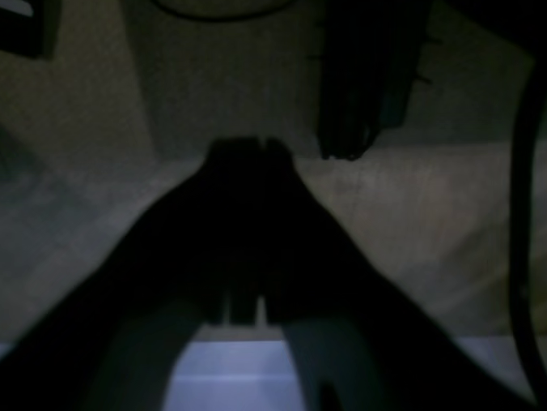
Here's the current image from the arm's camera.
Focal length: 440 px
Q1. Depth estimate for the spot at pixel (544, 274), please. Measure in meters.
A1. 1.026 metres

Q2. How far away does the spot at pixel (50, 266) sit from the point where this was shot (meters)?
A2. 0.962 metres

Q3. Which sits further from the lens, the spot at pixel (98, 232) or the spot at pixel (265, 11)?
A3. The spot at pixel (98, 232)

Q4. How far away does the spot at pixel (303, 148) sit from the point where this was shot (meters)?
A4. 0.739 metres

